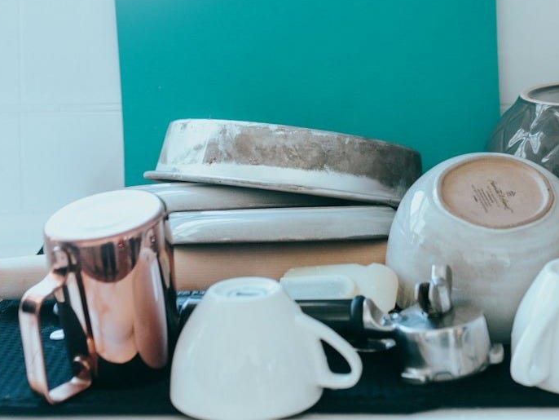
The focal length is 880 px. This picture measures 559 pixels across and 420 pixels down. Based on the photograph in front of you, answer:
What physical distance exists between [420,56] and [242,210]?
40 centimetres

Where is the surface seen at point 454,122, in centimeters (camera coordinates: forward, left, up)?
(111, -22, 11)

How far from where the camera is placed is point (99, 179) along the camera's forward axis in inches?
47.2

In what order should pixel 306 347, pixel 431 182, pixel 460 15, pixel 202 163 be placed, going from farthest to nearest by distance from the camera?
1. pixel 460 15
2. pixel 202 163
3. pixel 431 182
4. pixel 306 347

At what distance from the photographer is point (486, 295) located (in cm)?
67

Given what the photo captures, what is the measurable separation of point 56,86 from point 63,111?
1.3 inches

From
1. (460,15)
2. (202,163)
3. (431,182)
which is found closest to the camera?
(431,182)

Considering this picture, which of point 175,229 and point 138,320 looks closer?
point 138,320

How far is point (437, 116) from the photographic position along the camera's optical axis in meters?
1.11

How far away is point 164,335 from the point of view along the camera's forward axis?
0.66 meters

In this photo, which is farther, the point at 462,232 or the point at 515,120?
the point at 515,120

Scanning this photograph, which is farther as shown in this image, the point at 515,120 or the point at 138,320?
the point at 515,120

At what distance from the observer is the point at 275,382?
1.89 ft

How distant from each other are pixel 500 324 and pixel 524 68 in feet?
1.77

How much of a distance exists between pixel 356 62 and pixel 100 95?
13.4 inches

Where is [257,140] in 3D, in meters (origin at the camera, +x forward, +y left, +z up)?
(0.85, 0.02, 0.07)

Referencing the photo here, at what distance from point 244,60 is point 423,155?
0.26 meters

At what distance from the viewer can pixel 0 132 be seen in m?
1.19

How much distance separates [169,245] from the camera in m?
0.66

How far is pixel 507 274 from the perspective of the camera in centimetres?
67

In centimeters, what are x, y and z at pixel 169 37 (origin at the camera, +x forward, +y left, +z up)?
(113, 14, 22)

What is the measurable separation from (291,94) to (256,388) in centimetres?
62

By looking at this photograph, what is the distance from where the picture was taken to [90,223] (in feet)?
2.05
